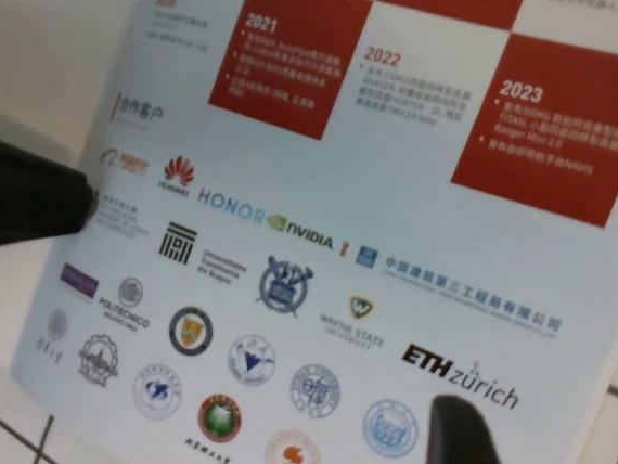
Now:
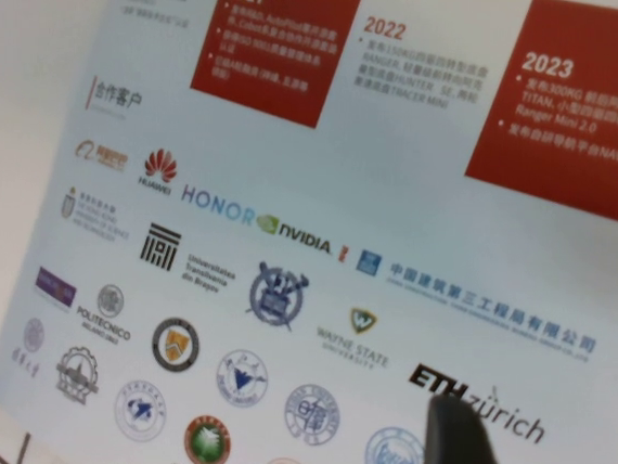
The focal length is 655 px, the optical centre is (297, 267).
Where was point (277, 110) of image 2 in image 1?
[286, 124]
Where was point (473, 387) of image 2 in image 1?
[457, 363]
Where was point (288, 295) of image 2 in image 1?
[294, 285]
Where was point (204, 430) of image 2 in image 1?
[217, 408]
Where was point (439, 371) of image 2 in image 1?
[428, 350]
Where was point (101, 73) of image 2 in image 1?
[125, 89]
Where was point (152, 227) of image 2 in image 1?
[170, 225]
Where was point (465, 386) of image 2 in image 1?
[451, 362]
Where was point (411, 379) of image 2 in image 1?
[404, 358]
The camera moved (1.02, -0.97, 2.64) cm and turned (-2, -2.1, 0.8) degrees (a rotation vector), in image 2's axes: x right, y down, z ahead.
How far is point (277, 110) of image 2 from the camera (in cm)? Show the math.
In image 1: (286, 124)
Lens distortion: small
Corrected for the turn = (286, 124) rotated by (2, 2.1, -0.8) degrees = (308, 100)
Parallax in x = 308 - 277 = 31 px
Pixels from centre = 308 - 297 = 11 px
Depth = (focal length · move right - pixels from centre · move ahead) / parallax = (655 · 1.02 - 11 · 2.64) / 31 = (668.1 - 29.04) / 31 = 639.06 / 31 = 20.6 cm
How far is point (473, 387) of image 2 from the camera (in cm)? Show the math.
In image 1: (457, 363)
Lens distortion: small
Corrected for the turn = (457, 363) rotated by (2, 2.1, -0.8) degrees = (483, 338)
Parallax in y = 338 - 387 = -49 px
Pixels from centre = 338 - 267 = 71 px
Depth = (focal length · move down - pixels from centre · move ahead) / parallax = (655 · (-0.97) - 71 · 2.64) / (-49) = (-635.35 - 187.44) / (-49) = -822.79 / (-49) = 16.8 cm
